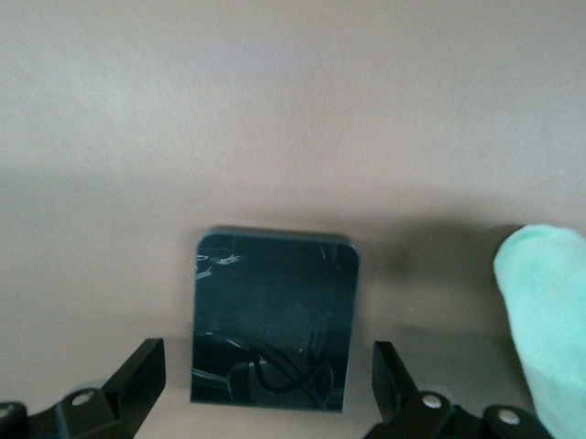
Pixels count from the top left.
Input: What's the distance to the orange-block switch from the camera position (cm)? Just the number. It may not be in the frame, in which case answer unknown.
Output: unknown
